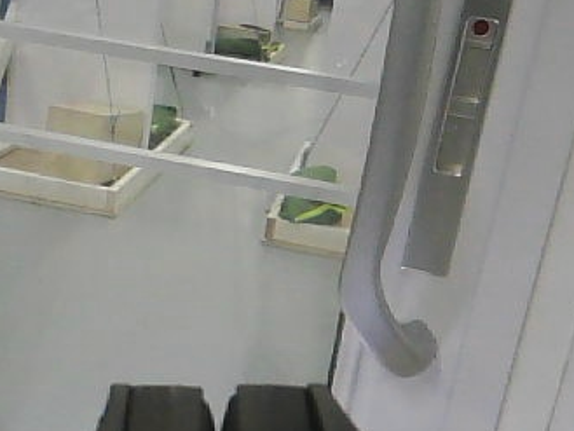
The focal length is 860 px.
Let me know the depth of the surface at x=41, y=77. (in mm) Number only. 537
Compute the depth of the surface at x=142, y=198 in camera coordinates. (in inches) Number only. 21.8
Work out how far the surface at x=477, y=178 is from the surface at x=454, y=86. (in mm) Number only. 56
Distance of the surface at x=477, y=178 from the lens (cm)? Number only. 51.4
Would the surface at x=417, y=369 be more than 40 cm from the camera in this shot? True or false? True
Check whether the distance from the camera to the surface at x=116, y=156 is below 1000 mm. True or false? True
